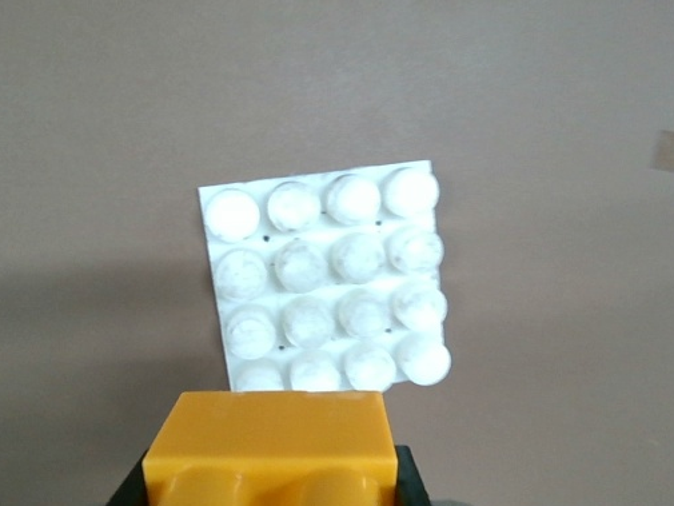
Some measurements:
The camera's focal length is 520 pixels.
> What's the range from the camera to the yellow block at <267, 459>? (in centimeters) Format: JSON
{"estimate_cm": 12.3}
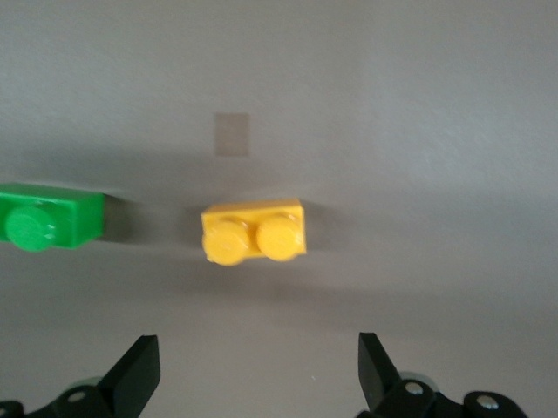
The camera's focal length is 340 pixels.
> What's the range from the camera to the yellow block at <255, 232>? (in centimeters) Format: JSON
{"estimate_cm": 20.7}
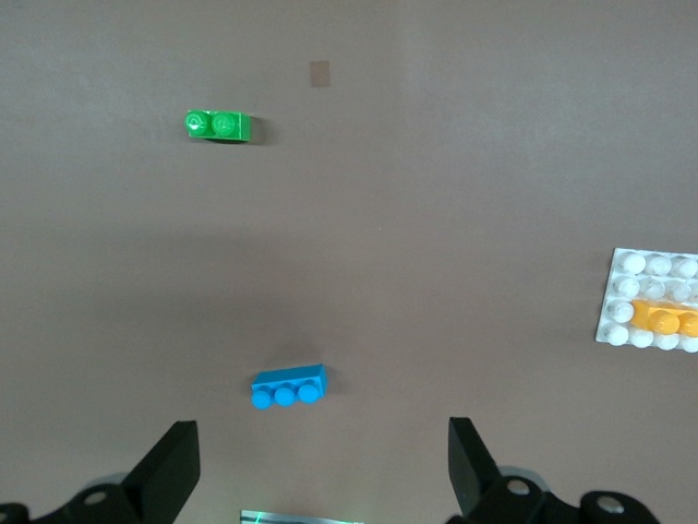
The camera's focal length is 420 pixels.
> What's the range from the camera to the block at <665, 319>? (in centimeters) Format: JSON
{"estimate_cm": 50.1}
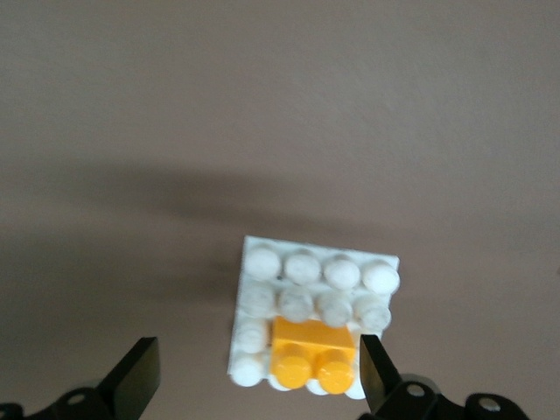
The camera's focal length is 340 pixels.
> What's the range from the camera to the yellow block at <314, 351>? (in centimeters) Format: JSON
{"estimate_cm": 25.3}
